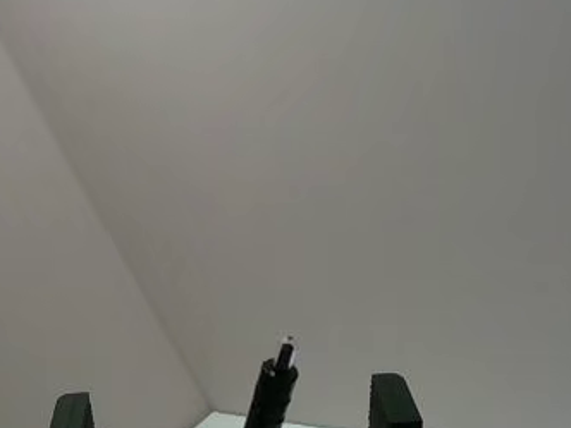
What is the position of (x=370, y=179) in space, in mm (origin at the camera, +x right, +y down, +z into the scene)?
(71, -30, 590)

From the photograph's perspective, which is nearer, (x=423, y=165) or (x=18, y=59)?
(x=423, y=165)

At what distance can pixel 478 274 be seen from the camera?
0.56m

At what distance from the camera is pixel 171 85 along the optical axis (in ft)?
2.35

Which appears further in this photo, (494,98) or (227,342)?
(227,342)

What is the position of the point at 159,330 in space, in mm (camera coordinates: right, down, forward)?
(-199, 184, 1053)

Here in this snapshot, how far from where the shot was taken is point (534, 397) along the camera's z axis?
58.9cm

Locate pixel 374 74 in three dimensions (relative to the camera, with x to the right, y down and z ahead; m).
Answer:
(0.067, -0.108, 0.532)

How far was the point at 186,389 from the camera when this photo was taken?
107.7 centimetres

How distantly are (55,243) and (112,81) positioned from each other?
292 mm

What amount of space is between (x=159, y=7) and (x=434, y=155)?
1.045ft

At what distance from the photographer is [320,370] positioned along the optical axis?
79.3cm

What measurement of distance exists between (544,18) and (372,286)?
1.007 ft

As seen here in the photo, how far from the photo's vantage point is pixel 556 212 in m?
0.49

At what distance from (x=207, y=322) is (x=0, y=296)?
287 mm

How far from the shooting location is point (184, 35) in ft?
2.17

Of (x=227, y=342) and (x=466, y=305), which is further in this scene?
(x=227, y=342)

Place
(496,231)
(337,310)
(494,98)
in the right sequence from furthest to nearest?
(337,310) → (496,231) → (494,98)

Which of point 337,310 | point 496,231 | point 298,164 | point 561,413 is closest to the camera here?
point 496,231

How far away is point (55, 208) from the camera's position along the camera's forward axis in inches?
38.04

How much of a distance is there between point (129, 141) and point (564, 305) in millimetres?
534

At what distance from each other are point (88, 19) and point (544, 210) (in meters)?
0.54

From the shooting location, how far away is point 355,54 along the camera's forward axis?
53.4 cm
